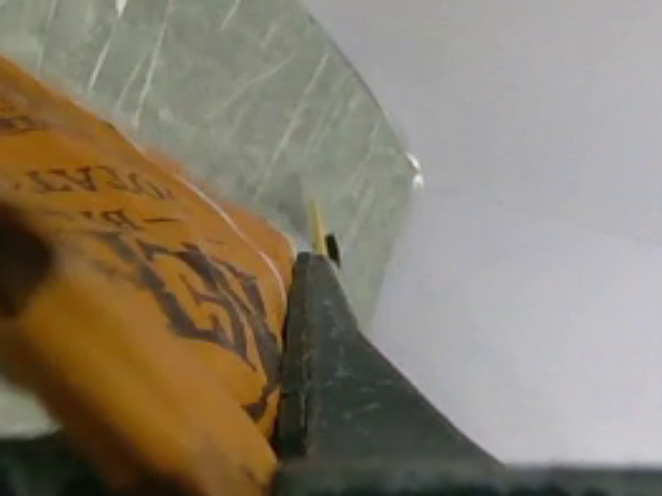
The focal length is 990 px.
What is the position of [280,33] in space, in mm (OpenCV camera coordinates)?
(-37, -156, 708)

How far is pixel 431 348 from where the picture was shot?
1.100m

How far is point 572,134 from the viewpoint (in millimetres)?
821

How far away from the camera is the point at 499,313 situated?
108.7 cm

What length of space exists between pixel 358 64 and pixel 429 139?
179mm

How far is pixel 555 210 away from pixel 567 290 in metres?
0.087

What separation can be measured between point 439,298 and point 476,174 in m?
0.152

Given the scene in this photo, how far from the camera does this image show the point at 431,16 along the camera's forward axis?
676 mm

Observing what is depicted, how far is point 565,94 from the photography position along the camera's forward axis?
2.418ft

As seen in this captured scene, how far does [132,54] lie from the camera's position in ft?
1.801

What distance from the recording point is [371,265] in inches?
40.75

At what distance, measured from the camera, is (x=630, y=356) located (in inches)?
40.76

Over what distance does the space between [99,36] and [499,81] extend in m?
0.351

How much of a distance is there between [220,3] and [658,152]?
0.385 m

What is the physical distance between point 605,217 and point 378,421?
98.3cm

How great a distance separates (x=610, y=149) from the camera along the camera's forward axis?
32.41 inches

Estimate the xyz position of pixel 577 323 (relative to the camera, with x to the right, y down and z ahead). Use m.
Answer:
(0.262, 0.078, 1.058)

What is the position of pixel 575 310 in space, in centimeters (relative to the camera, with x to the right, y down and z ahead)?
(26.0, 6.5, 106.3)
